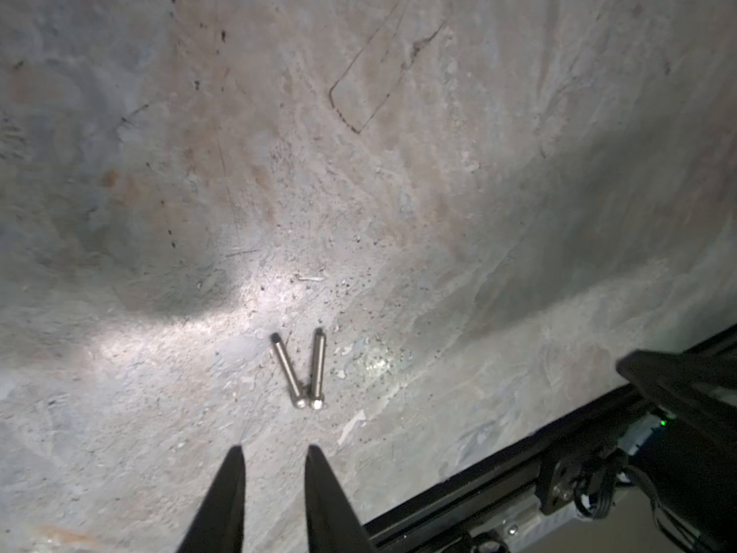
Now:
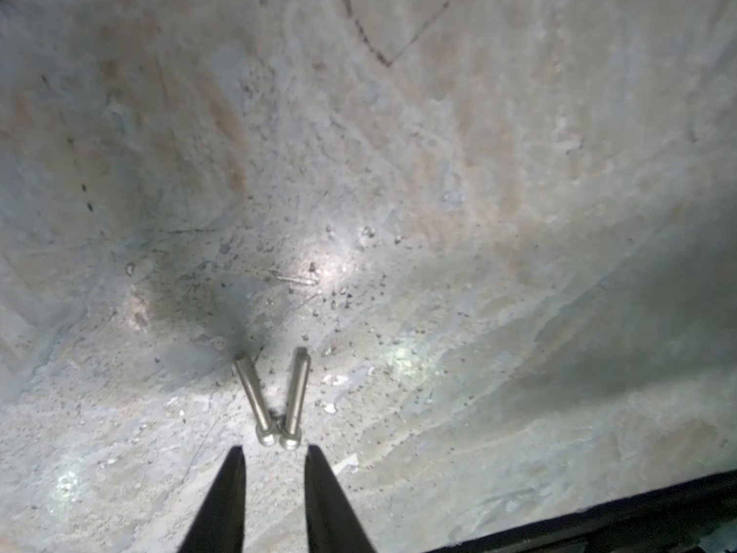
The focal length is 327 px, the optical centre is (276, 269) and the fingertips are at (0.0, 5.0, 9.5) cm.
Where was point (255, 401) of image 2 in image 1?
[290, 374]
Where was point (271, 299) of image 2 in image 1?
[295, 295]
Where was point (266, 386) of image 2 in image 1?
[294, 363]
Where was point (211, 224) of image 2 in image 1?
[254, 246]
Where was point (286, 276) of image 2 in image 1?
[304, 276]
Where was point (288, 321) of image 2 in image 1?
[308, 310]
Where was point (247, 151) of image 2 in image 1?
[276, 195]
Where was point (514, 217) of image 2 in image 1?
[447, 217]
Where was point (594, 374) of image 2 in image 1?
[519, 320]
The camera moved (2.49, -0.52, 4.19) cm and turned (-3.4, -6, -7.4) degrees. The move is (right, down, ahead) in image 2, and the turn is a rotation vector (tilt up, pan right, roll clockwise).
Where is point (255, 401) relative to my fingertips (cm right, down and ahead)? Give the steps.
Match in image 1: (290, 374)
Lens distortion: small
Without the rotation = (290, 374) rotated by (3.4, 6, 7.4) degrees = (312, 357)
Disparity in x = 312 − 255 = 57 px
Pixels from centre = 312 − 276 = 36 px
Depth = (focal length × move right − pixels from centre × move ahead) ÷ disparity = (327 × 2.49 − 36 × 4.19) ÷ 57 = (814.23 − 150.84) ÷ 57 = 663.39 ÷ 57 = 11.6 cm
Right of the camera ≈ -0.7 cm
Down from the camera ≈ 4.4 cm
Offset = (right, down, depth) − fingertips = (-0.7, 4.4, 11.6) − (0.0, 5.0, 9.5) = (-0.7, -0.6, 2.1) cm
Between the fingers? no
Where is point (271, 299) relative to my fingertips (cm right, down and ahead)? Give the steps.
Match in image 1: (295, 295)
Lens distortion: small
Without the rotation = (295, 295) rotated by (3.4, 6, 7.4) degrees = (327, 280)
Disparity in x = 327 − 271 = 56 px
Pixels from centre = 327 − 276 = 51 px
Depth = (focal length × move right − pixels from centre × move ahead) ÷ disparity = (327 × 2.49 − 51 × 4.19) ÷ 56 = (814.23 − 213.69) ÷ 56 = 600.54 ÷ 56 = 10.7 cm
Right of the camera = (x − centre x) × depth ÷ focal length = (271 − 276) × 10.7 ÷ 327 = -0.2 cm
Down from the camera = (y − centre y) × depth ÷ focal length = (299 − 269) × 10.7 ÷ 327 = 1.0 cm
Offset = (right, down, depth) − fingertips = (-0.2, 1.0, 10.7) − (0.0, 5.0, 9.5) = (-0.2, -4.0, 1.2) cm
Between the fingers? no
